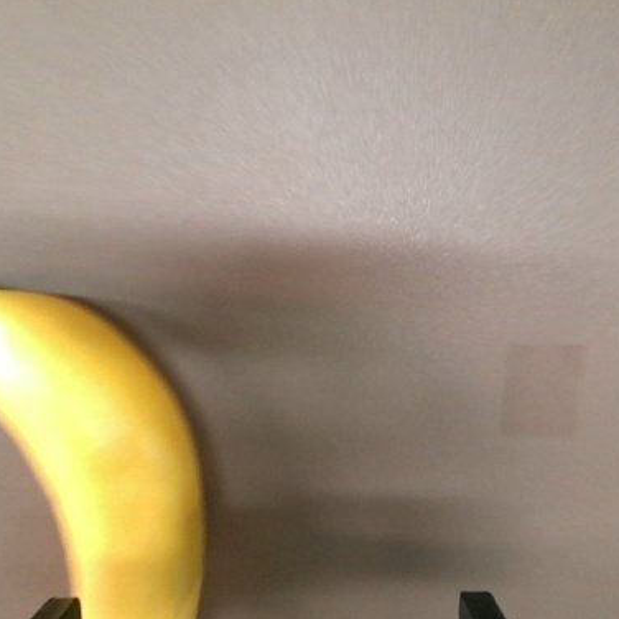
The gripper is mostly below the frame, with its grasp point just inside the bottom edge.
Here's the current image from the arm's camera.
[INFO] the banana near 104,476 position wrt fingertips: 44 millimetres left, 34 millimetres up, 4 millimetres forward
